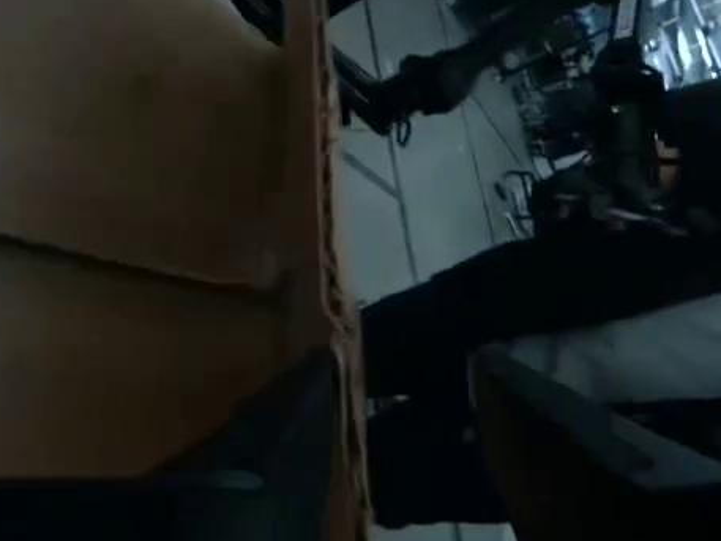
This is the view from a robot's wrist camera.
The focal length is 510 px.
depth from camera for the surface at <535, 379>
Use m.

0.087 m

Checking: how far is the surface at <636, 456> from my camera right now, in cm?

6.1 cm

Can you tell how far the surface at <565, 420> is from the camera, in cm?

7.1 cm

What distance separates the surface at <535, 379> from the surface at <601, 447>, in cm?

2.4 cm

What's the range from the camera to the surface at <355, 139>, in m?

2.470 m

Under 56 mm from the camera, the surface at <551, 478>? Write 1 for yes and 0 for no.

0

